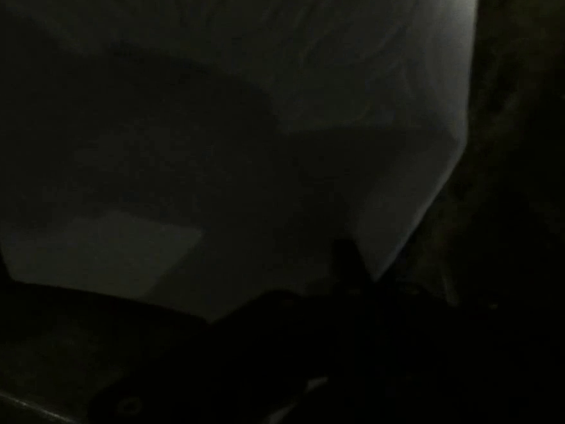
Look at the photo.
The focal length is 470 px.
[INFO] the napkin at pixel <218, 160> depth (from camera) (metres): 0.15
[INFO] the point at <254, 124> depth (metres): 0.14
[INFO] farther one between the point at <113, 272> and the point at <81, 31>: point at <113, 272>
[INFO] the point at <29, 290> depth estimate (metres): 0.23
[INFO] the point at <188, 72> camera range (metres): 0.13
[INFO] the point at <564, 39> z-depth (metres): 0.12
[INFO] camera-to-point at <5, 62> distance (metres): 0.14
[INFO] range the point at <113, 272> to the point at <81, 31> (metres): 0.10
